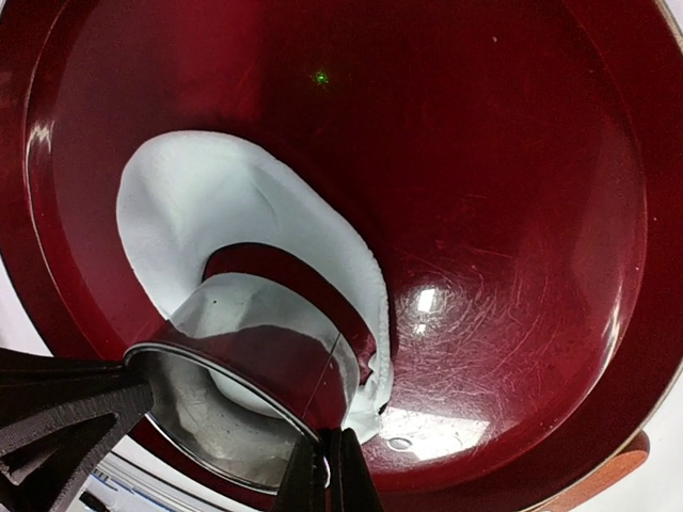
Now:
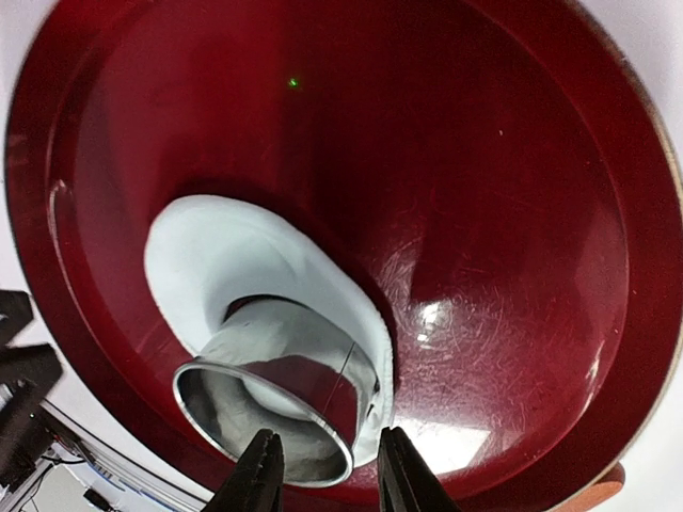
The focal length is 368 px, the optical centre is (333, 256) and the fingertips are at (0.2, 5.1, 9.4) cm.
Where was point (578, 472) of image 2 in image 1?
[602, 438]
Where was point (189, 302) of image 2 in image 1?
[163, 259]
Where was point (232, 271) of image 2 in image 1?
[208, 217]
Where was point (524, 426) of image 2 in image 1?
[540, 389]
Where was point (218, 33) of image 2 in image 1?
out of view
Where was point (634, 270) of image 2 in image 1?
[652, 192]
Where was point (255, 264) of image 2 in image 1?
[233, 206]
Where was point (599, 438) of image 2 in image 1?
[624, 399]
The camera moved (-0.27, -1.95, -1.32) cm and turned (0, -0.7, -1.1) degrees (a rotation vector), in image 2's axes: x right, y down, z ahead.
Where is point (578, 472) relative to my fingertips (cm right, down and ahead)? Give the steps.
Match in image 1: (602, 438)
Lens distortion: too large to triangulate
Depth ≈ 10.4 cm
Right of the camera ≈ 9.5 cm
Down from the camera ≈ 8.4 cm
Offset = (right, down, depth) - fingertips = (9.5, 8.4, 10.4) - (0.2, 5.1, 9.4) = (9.3, 3.3, 1.0) cm
Would the fingertips close on that exact spot? no
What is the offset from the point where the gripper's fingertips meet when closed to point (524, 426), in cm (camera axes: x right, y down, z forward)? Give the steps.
Match in image 1: (540, 389)
Lens distortion: too large to triangulate
Depth ≈ 12.7 cm
Right of the camera ≈ 7.9 cm
Down from the camera ≈ 7.0 cm
Offset = (right, down, depth) - fingertips = (7.9, 7.0, 12.7) - (0.2, 5.1, 9.4) = (7.7, 1.9, 3.3) cm
Would the fingertips close on that exact spot? no
